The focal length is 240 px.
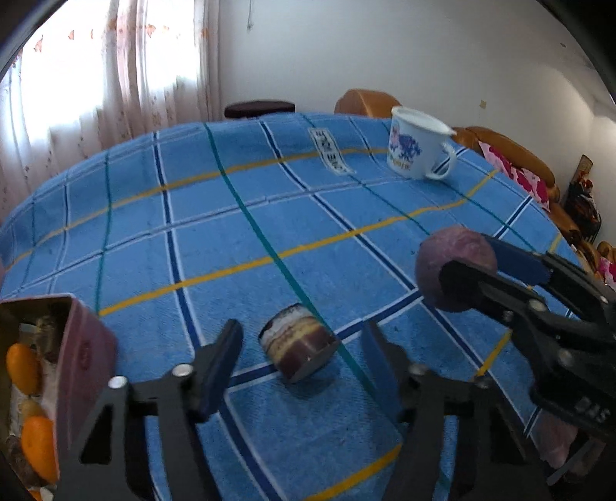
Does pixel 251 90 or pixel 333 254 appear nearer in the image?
pixel 333 254

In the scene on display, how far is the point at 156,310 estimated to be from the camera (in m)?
0.140

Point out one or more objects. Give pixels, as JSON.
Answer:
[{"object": "pink tin box", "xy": [82, 347]}]

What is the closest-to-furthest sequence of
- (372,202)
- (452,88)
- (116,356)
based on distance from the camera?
(116,356), (372,202), (452,88)

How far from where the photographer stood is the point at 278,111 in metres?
1.586

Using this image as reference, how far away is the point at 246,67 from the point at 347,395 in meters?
2.565

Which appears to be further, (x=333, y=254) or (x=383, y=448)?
(x=333, y=254)

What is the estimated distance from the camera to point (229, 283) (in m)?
0.162

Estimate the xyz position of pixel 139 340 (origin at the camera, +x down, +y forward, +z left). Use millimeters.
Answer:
(51, 123, 107)

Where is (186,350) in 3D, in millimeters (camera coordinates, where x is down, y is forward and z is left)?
(53, 124, 70)

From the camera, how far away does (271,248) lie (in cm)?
18.9

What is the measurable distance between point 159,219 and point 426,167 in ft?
1.184

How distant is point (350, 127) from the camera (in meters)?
0.333

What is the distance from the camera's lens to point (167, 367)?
115 millimetres

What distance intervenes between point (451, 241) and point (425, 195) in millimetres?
226

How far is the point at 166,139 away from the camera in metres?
0.245

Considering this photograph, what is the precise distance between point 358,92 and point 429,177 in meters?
1.199

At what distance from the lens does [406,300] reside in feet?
0.518
